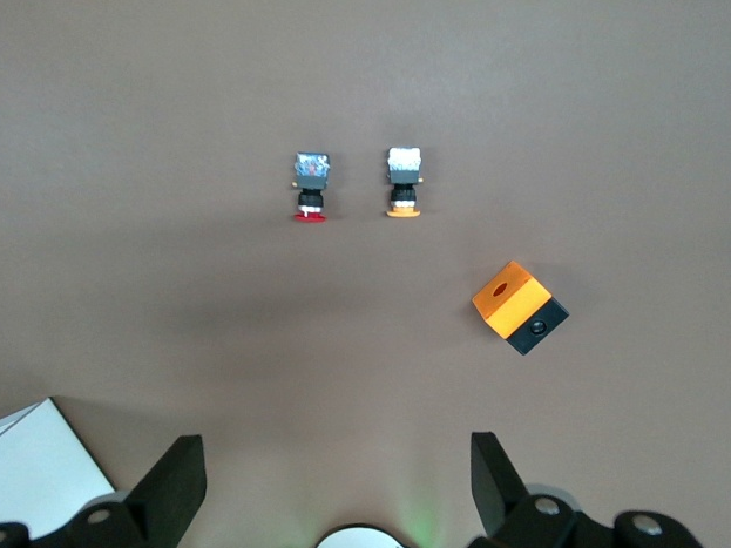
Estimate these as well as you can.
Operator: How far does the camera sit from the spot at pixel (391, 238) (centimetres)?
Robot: 55.5 cm
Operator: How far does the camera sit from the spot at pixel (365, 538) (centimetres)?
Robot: 66.3 cm
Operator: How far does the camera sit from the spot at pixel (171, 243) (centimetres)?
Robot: 55.9 cm
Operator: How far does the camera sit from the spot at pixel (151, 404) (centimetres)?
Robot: 62.3 cm
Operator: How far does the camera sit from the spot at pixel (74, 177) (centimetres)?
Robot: 53.7 cm
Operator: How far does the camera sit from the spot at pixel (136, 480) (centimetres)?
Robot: 65.8 cm
